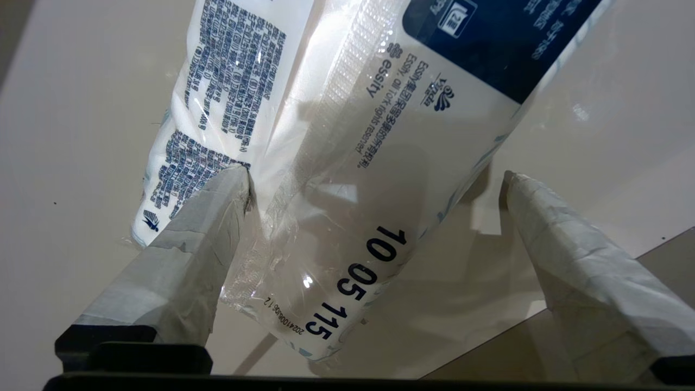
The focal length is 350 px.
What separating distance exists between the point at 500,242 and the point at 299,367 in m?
0.130

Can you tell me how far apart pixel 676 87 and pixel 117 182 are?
0.219 meters

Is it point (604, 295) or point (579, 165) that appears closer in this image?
point (604, 295)

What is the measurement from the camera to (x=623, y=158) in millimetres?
126

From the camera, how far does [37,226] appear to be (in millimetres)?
171

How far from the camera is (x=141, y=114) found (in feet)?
0.467

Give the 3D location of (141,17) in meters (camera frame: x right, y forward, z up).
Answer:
(-0.075, 0.127, 0.068)

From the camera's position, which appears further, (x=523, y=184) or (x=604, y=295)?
(x=523, y=184)

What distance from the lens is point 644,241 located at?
0.137 meters

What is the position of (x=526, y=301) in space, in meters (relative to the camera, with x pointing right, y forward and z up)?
(0.081, 0.158, -0.045)

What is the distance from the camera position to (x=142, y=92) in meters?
0.139

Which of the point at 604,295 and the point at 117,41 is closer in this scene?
the point at 604,295

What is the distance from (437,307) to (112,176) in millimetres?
160

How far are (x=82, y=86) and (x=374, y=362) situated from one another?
0.187 metres

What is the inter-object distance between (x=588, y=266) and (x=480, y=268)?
57 mm

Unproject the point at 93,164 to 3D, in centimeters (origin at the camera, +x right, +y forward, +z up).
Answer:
(-11.2, 15.4, 1.7)

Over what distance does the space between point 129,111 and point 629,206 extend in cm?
20.1

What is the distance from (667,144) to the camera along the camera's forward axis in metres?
0.122

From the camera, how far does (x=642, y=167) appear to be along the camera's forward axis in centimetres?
12.7

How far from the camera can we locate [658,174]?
127 millimetres

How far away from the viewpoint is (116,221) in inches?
6.55
